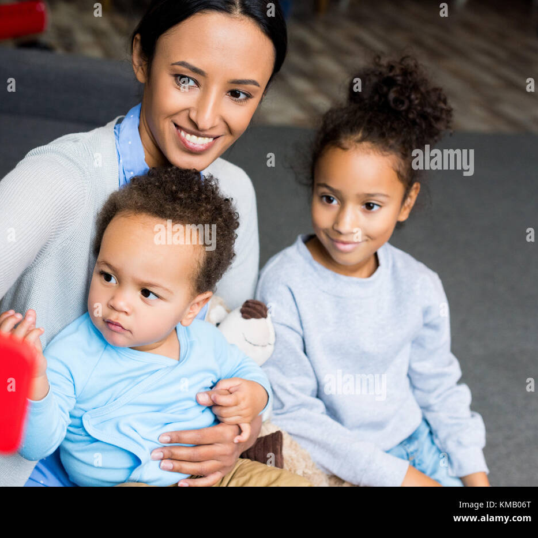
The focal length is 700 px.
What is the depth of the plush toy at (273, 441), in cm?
117.8
